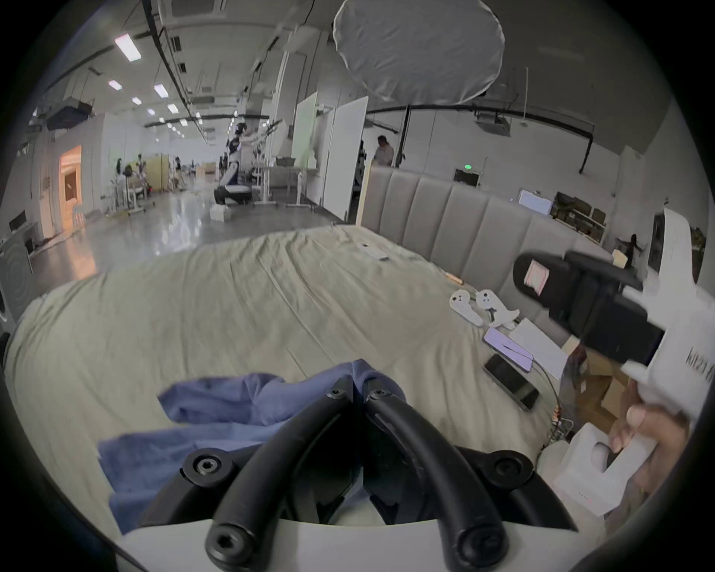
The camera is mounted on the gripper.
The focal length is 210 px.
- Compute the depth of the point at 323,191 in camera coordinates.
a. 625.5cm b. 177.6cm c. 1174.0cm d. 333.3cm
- d. 333.3cm
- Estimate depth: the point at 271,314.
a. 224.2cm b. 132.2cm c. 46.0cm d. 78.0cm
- c. 46.0cm
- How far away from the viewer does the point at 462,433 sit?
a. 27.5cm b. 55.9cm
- a. 27.5cm
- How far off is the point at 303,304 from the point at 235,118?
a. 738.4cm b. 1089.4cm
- a. 738.4cm
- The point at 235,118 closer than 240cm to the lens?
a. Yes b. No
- b. No
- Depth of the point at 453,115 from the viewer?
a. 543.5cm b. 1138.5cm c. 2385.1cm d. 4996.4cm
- a. 543.5cm
